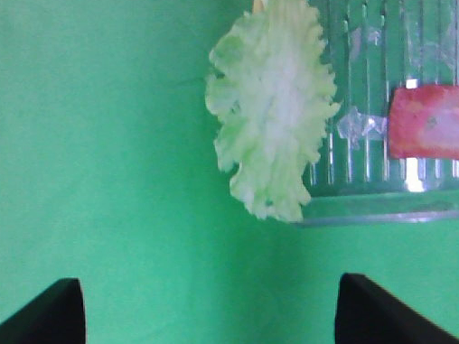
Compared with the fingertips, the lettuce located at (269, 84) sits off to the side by twenty-nine millimetres right.
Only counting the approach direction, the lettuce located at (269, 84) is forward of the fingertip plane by one hundred one millimetres.
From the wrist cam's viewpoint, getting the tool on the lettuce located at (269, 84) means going up.
